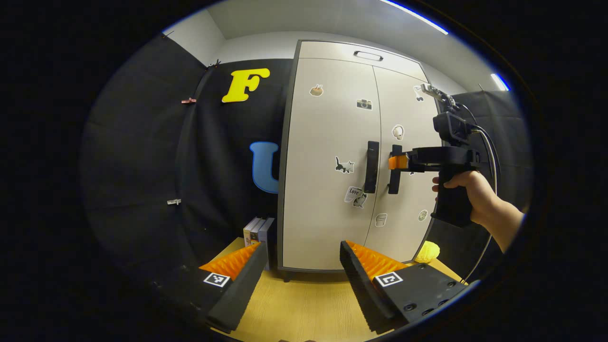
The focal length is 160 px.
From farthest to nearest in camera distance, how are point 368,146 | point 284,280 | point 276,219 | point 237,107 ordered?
point 237,107 → point 276,219 → point 284,280 → point 368,146

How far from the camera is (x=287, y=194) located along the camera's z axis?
407mm

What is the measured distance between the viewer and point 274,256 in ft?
2.025

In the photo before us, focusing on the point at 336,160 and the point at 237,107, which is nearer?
the point at 336,160

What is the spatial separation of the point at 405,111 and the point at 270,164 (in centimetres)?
69.4

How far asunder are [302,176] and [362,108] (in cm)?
28.2

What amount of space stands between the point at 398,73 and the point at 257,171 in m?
0.862

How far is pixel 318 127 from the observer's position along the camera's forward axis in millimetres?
388

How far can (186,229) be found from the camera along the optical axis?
73.2 cm

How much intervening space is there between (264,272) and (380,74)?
3.292ft

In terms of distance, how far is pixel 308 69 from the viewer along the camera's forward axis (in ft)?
1.249

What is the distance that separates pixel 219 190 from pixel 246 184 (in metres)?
0.187

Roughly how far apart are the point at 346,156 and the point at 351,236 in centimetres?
26.8

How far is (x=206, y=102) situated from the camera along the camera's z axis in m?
0.743

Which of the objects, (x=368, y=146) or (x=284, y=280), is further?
(x=284, y=280)

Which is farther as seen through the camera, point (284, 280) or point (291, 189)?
point (284, 280)

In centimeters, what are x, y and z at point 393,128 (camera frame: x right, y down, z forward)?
(26.4, -14.6, 37.1)

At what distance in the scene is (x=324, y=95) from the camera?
38.2 centimetres

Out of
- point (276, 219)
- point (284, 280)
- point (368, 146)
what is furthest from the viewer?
point (276, 219)

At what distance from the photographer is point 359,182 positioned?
1.276ft

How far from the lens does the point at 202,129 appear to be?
0.756 m

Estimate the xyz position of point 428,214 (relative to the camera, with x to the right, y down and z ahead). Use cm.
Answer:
(44.3, 16.7, 37.8)

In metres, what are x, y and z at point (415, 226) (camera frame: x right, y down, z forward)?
(0.383, 0.206, 0.379)
